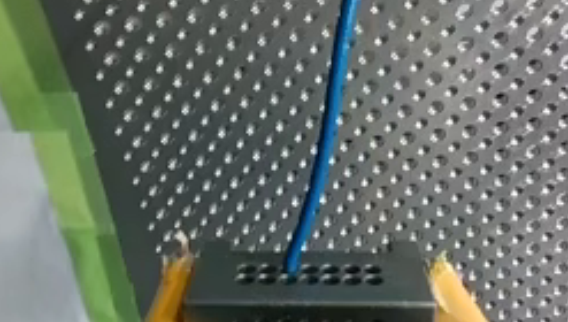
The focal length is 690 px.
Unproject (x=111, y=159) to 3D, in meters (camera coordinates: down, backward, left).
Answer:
(-0.001, -0.483, 0.119)

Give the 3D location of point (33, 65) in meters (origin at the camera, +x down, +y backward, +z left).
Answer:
(-0.061, -0.452, 0.161)

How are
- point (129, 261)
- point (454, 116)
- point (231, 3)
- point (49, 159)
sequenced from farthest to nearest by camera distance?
point (129, 261), point (49, 159), point (454, 116), point (231, 3)

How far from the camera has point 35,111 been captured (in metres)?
0.469

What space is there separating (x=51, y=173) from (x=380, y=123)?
233mm

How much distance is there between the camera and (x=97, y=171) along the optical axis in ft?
1.604

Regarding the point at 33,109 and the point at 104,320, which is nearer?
the point at 33,109

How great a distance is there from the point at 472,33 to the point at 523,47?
32mm

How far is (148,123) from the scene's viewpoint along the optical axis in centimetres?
46.7

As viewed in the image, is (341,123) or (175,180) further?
(175,180)

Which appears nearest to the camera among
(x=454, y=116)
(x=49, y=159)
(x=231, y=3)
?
(x=231, y=3)

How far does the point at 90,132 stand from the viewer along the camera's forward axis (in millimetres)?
473

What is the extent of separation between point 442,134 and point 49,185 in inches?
10.94

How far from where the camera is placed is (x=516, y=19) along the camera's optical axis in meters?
0.414

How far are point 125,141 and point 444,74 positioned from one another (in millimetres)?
217

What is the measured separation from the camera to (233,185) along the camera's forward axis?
0.488 meters

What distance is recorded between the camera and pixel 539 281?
0.506m

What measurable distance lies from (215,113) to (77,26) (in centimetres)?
10.0

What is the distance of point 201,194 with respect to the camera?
492 millimetres

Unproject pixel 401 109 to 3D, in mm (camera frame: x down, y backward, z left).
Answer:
(-34, -451, -77)

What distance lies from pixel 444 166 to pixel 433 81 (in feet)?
0.203

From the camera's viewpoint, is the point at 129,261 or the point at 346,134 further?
the point at 129,261

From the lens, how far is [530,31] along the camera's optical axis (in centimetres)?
41.7
